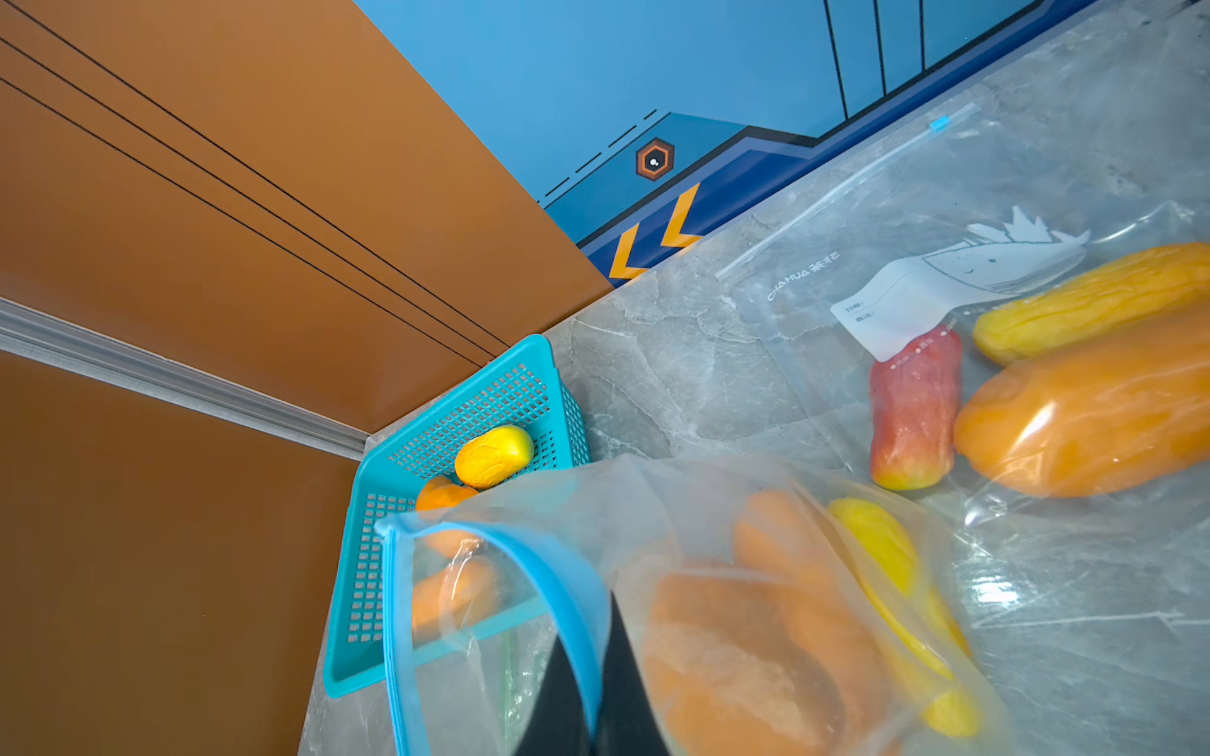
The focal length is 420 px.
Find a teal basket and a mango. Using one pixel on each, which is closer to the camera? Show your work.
Teal basket: pixel (514, 392), depth ≈ 51.9 cm
Mango: pixel (917, 379), depth ≈ 29.7 cm
Depths: 29.7 < 51.9
Closer: mango
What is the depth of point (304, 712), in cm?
64.7
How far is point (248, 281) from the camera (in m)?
0.541
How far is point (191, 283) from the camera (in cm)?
53.4
